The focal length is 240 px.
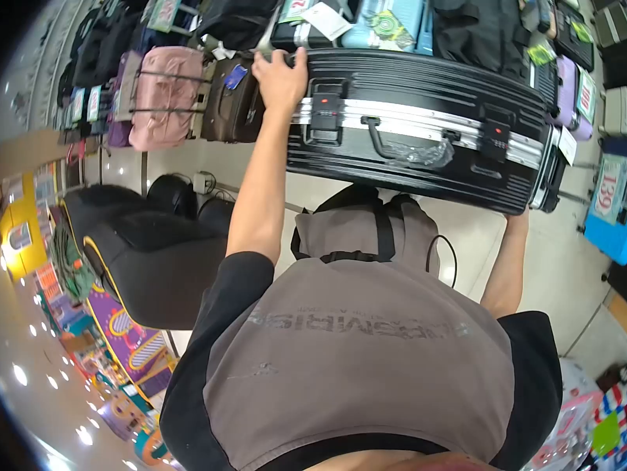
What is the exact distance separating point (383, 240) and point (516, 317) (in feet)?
0.934

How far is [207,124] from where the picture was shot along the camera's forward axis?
0.981 meters

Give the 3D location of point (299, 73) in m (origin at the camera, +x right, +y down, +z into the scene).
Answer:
(-0.033, -0.285, 0.360)

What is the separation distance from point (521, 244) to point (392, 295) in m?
0.399

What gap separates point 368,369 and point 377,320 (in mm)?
69

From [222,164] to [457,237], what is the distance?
1933mm

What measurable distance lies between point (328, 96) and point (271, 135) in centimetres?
12.7

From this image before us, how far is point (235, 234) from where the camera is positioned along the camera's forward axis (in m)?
0.324

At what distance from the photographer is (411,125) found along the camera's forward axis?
354 millimetres

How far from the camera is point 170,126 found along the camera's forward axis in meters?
0.861

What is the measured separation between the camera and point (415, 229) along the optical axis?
1.586 ft

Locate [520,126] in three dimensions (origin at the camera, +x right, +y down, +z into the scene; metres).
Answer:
(0.358, -0.195, 0.273)

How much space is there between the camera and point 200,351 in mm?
189

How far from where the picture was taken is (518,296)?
1.150 ft

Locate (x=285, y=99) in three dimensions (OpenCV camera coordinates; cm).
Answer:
(-5.3, -23.3, 36.8)

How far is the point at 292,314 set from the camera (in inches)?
9.44

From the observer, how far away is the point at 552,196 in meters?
0.596
